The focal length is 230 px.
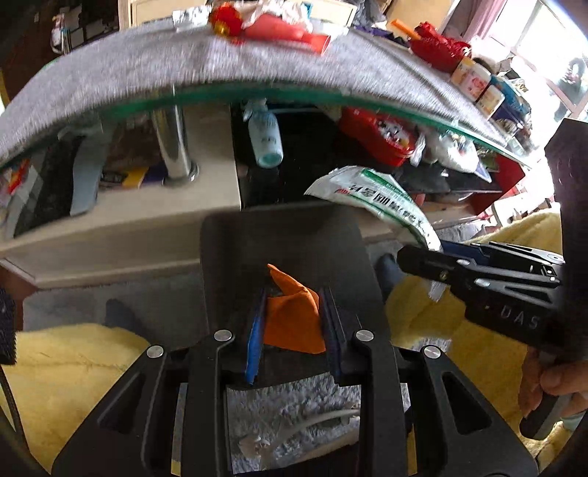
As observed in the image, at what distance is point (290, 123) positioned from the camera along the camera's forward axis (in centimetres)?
37.8

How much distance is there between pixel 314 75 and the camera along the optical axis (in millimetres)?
145

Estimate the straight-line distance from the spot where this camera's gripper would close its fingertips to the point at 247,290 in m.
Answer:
0.105

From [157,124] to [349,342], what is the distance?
0.815ft

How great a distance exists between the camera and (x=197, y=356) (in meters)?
0.064

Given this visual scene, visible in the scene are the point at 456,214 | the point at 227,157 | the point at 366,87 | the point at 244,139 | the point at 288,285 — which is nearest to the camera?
the point at 288,285

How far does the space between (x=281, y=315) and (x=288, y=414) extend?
0.386 m

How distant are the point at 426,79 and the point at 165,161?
1.291 feet

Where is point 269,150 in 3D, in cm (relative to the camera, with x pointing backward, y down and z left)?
(-28.9, -11.6, 3.4)

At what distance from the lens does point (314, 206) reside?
284 mm

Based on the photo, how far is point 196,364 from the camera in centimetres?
6.0

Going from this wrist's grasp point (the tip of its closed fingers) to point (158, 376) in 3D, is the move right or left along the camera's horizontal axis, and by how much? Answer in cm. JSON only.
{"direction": "left", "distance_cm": 4.4}

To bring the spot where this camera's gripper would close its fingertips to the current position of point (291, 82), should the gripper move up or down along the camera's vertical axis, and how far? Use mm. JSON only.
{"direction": "up", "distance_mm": 146}

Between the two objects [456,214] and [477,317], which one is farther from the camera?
[456,214]

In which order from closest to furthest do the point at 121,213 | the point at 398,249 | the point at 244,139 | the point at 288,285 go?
the point at 288,285
the point at 121,213
the point at 244,139
the point at 398,249

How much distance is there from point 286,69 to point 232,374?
7.58 inches

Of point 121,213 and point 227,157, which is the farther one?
point 227,157

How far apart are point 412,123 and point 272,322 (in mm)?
494

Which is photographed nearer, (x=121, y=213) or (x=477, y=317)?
(x=477, y=317)

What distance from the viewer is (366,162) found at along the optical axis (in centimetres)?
37.6

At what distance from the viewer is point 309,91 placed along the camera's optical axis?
14.1 centimetres

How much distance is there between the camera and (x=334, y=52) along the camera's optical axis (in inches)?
7.96

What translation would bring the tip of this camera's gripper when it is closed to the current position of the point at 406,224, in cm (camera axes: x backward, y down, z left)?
(-0.3, -4.2, -7.2)

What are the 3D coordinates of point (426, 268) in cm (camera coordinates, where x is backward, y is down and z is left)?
(-11.7, 1.9, -7.8)

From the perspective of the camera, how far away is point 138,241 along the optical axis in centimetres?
27.3

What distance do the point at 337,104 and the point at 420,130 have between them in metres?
0.358

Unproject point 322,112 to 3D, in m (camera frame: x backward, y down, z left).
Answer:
(-0.402, -0.249, -0.055)
